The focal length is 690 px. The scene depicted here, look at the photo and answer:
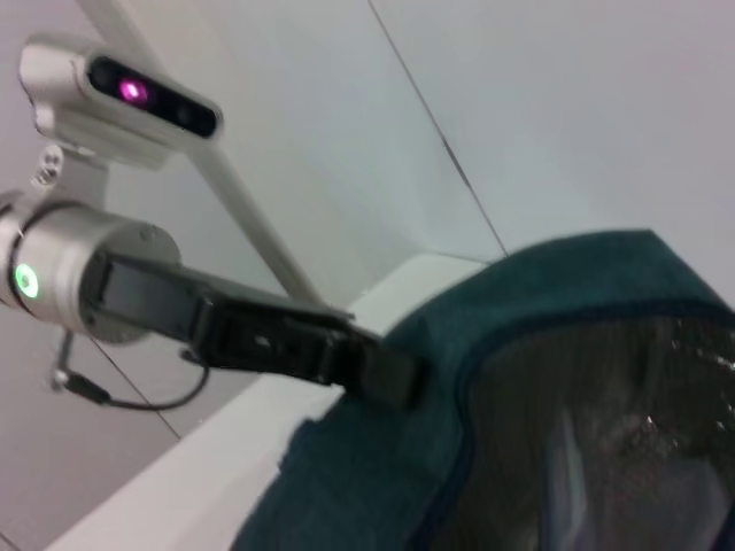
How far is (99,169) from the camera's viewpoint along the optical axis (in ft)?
1.124

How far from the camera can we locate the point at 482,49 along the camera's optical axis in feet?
1.595

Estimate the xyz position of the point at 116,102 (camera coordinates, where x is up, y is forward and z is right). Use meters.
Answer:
(0.079, 0.315, -0.116)

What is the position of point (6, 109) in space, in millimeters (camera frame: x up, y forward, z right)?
(244, 1020, -536)

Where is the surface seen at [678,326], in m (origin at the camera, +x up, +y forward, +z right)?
(-0.017, 0.237, 0.102)

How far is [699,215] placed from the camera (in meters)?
0.432

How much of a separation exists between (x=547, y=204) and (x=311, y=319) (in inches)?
13.46

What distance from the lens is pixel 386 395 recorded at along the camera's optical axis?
0.238 m

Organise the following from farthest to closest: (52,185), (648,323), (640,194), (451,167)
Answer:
1. (451,167)
2. (640,194)
3. (52,185)
4. (648,323)

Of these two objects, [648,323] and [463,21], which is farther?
[463,21]

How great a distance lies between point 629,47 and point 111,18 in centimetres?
84.2

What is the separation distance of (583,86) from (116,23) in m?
0.800

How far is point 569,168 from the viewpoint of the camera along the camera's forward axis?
0.498 meters

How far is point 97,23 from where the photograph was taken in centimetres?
101.4

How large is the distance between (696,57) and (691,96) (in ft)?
0.081

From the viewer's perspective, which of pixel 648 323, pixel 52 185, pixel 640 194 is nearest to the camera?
pixel 648 323

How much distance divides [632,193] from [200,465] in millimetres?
480

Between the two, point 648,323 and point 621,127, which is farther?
point 621,127

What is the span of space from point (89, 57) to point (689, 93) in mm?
300

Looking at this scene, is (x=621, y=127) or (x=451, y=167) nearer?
(x=621, y=127)

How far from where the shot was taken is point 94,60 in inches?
12.06

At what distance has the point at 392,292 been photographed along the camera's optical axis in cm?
78.3

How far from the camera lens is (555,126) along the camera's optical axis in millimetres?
479
